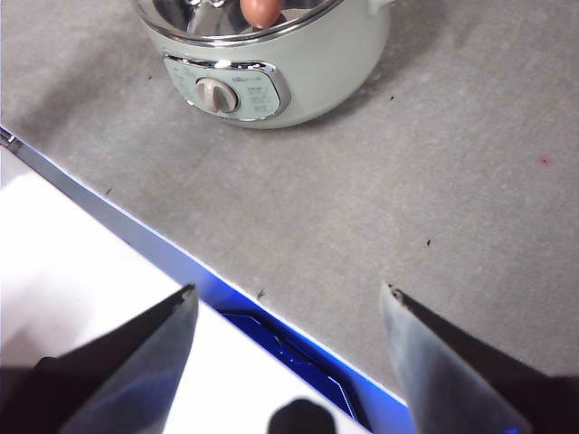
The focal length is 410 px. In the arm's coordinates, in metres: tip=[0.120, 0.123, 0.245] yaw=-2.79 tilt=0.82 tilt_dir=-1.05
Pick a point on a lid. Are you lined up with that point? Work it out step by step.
Lid: pixel (195, 22)
Where the gripper would land if lowered straight down: (342, 361)
Gap right in the image ≈ -0.140 m
Gap up in the image ≈ 0.344 m
Image right, in the arm's axes = (cos(yaw), sin(yaw)) = (cos(-2.79), sin(-2.79)) = (-0.939, -0.344)
Image up, in the arm's axes = (-sin(yaw), cos(yaw)) = (0.344, -0.939)
Move = gap right × image right + gap up × image up = -0.140 × (-0.939, -0.344) + 0.344 × (0.344, -0.939) = (0.250, -0.275) m
New position = tip + move = (0.120, 0.123) + (0.250, -0.275) = (0.370, -0.152) m
Distance to move = √(0.250² + (-0.275)²) = 0.372 m
Lined up (within 0.02 m)? 0.372 ≥ 0.02, so no
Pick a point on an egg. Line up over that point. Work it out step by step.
Egg: pixel (258, 15)
Where the gripper would land if lowered straight down: (342, 361)
Gap right in the image ≈ -0.067 m
Gap up in the image ≈ 0.324 m
Image right, in the arm's axes = (cos(yaw), sin(yaw)) = (cos(-2.79), sin(-2.79)) = (-0.939, -0.344)
Image up, in the arm's axes = (-sin(yaw), cos(yaw)) = (0.344, -0.939)
Move = gap right × image right + gap up × image up = -0.067 × (-0.939, -0.344) + 0.324 × (0.344, -0.939) = (0.174, -0.281) m
New position = tip + move = (0.120, 0.123) + (0.174, -0.281) = (0.294, -0.158) m
Distance to move = √(0.174² + (-0.281)²) = 0.331 m
Lined up before moving (within 0.02 m)? 0.331 ≥ 0.02, so no
